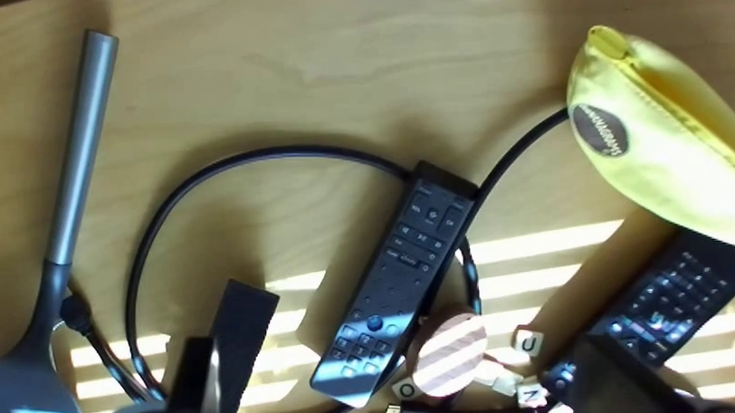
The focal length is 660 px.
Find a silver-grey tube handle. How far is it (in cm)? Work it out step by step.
Position in the image: (99, 50)
Edges: (61, 264), (102, 33)
Apparent size = √((102 - 61)² + (264 - 33)²) = 235 px
Physical size ≈ 15.7 cm
Depth = focal length × physical size / apparent size = 660 × 15.7 / 235 = 44.1 cm
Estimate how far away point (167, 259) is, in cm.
48.9
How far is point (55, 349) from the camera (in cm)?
51.6
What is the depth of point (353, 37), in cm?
43.7
